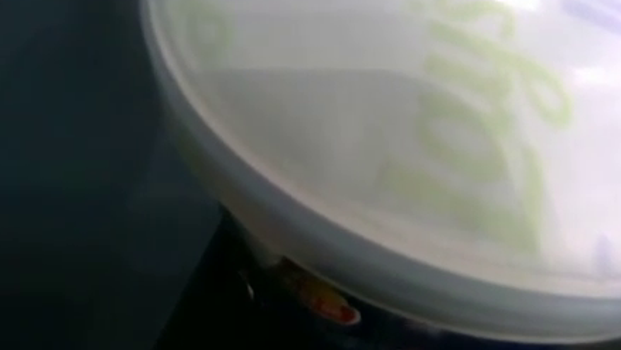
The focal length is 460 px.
> Find the distance between the point at [139, 214] and the camera. [centimetres]
Roughly 24 cm from the viewpoint.
> Find the distance between the point at [23, 342] and the camera. [centimetres]
Roughly 21 cm from the viewpoint.
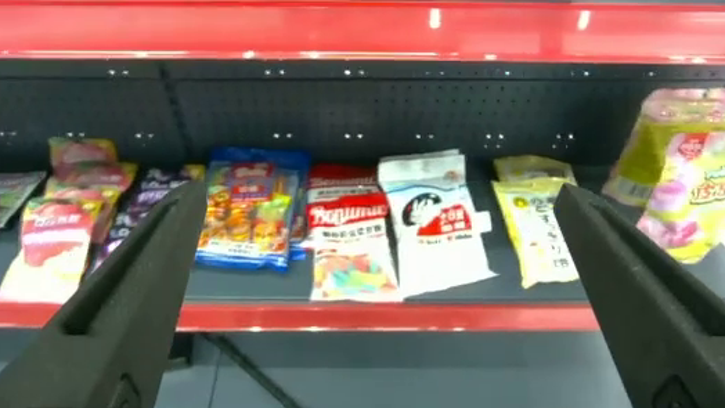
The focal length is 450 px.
> Find the distance between the point at [471, 357] and the camera. [centimetres]
Roughly 98 cm from the viewpoint.
> Find the distance between the point at [342, 184] and the camera. [centimetres]
Roughly 74 cm from the viewpoint.
